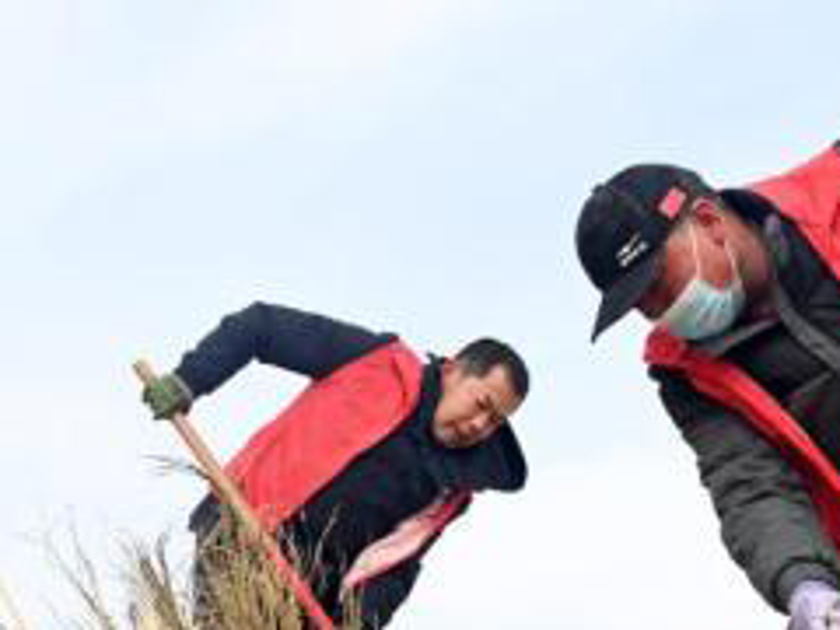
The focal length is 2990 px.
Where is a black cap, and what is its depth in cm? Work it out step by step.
Position in the image: (631, 232)
Opposite edges: (593, 334), (666, 166)
Span in pixels = √((666 − 593)² + (334 − 166)²) = 183 px
Actual span ≈ 27.6 cm
Depth = focal length × actual span / span in pixels = 2990 × 27.6 / 183 = 451.0 cm
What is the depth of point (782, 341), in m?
4.524
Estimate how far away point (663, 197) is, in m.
4.498
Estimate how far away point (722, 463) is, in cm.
459.4
